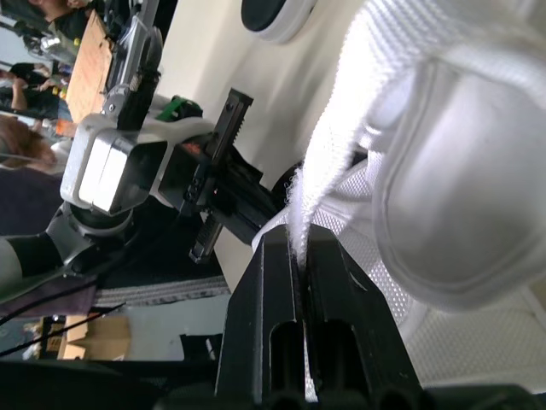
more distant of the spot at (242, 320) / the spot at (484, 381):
the spot at (484, 381)
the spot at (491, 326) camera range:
9.2cm
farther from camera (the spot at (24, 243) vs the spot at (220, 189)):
the spot at (24, 243)
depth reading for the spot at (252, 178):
20.7cm
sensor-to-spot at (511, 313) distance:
9.2cm
